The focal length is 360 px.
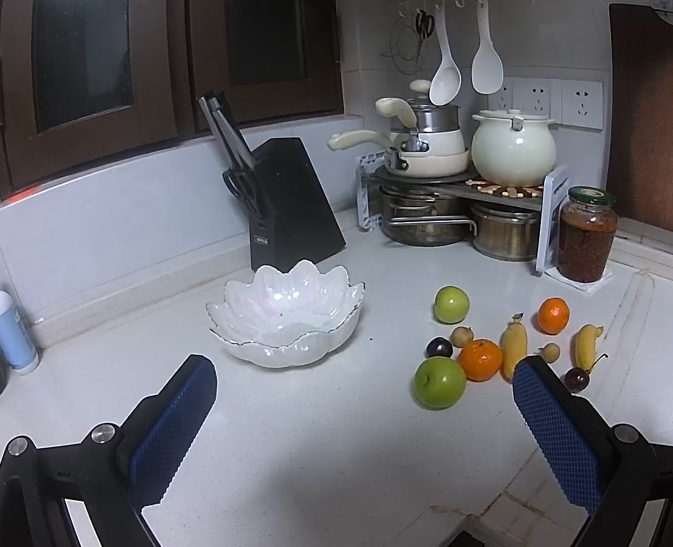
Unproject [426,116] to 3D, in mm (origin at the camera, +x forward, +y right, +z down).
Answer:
(598, 161, -288)

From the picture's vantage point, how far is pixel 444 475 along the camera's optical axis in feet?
0.86

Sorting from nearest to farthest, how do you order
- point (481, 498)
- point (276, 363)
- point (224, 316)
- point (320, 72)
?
1. point (481, 498)
2. point (276, 363)
3. point (224, 316)
4. point (320, 72)

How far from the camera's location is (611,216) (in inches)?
17.14

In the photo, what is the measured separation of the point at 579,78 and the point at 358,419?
664 millimetres

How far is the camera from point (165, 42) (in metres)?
0.47

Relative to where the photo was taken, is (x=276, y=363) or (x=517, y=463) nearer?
(x=517, y=463)

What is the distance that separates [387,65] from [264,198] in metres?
0.46

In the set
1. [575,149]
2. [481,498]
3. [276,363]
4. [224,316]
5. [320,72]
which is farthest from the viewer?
[320,72]

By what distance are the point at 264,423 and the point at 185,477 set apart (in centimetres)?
10.1

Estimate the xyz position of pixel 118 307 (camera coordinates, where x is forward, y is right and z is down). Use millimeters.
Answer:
(547, -384, 63)

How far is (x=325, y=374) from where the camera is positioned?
15.69 inches

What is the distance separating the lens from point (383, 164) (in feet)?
2.45

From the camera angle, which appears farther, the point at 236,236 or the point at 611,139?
the point at 236,236

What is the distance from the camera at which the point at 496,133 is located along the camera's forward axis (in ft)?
1.71

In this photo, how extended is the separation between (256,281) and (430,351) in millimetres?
264

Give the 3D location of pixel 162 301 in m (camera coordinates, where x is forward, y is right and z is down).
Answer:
(0.592, -0.314, 0.052)

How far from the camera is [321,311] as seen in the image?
491 millimetres

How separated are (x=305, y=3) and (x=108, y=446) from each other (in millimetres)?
855

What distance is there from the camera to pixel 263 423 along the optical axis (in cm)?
33.9

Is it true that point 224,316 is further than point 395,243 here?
No

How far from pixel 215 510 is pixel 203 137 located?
24.20 inches

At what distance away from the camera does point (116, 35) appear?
1.388ft
